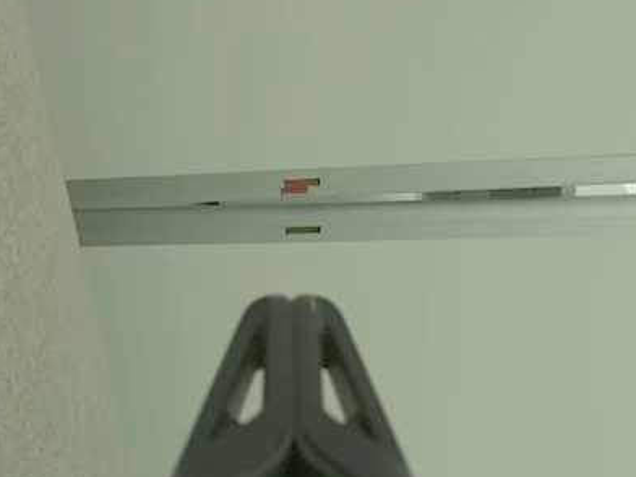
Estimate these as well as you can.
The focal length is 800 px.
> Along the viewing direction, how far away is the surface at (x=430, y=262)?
Approximately 808 mm.
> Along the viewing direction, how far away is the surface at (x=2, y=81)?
Approximately 344 mm.
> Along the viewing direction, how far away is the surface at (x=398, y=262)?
Approximately 808 mm.
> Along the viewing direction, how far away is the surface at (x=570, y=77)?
Approximately 726 mm.
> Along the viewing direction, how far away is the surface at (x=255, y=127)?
Approximately 746 mm.
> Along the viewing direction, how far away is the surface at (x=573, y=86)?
Approximately 730 mm.
